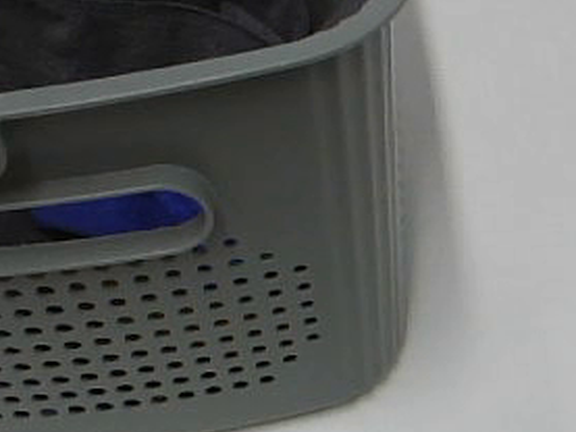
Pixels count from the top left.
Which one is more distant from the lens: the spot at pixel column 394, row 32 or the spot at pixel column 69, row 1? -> the spot at pixel column 394, row 32
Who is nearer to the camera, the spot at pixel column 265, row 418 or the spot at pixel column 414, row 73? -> the spot at pixel column 265, row 418
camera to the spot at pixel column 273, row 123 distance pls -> ~30.4 centimetres
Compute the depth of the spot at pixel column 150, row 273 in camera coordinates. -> ~34.3 centimetres
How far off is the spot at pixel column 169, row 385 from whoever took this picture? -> ~39.4 centimetres
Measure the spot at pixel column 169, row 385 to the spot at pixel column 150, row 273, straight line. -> ~6.8 centimetres
